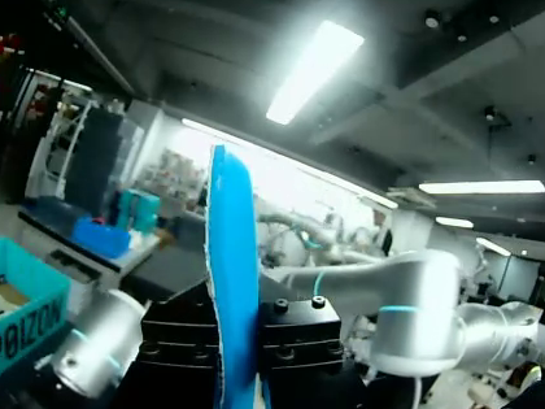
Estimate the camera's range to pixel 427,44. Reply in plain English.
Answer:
The camera is separated from pixel 427,44 by 186cm.
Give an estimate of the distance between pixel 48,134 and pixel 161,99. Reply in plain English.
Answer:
A string stretched from pixel 48,134 to pixel 161,99 would measure 234cm.
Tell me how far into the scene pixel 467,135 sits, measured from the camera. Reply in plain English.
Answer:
The camera is separated from pixel 467,135 by 271cm.
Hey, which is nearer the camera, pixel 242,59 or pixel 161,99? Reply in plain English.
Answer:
Of pixel 242,59 and pixel 161,99, the lower depth value goes to pixel 242,59.
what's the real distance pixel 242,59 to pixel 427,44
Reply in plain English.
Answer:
The distance from pixel 242,59 to pixel 427,44 is 245cm.
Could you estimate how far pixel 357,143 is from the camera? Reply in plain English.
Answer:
The camera's distance to pixel 357,143 comes out to 472cm.
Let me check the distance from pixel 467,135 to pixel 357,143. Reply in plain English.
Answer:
The real-world distance between pixel 467,135 and pixel 357,143 is approximately 223cm.
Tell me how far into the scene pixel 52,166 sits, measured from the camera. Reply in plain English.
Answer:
From the look of it, pixel 52,166 is 327cm from the camera.
